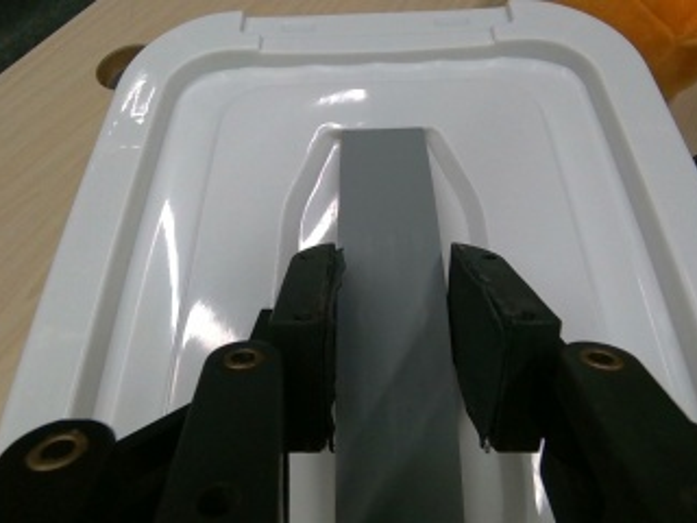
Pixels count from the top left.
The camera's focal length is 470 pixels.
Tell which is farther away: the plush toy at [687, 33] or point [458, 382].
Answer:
plush toy at [687, 33]
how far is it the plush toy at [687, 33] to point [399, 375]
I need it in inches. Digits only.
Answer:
10.8
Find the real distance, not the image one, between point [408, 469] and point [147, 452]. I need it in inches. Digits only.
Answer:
1.9
